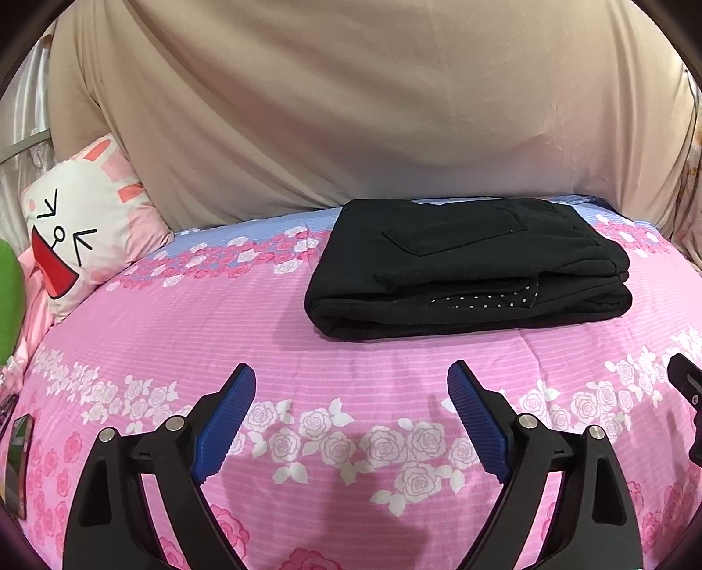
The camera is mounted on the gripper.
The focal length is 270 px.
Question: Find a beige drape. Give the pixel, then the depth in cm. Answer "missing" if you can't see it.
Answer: (351, 110), 32 cm

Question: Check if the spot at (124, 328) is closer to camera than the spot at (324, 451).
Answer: nope

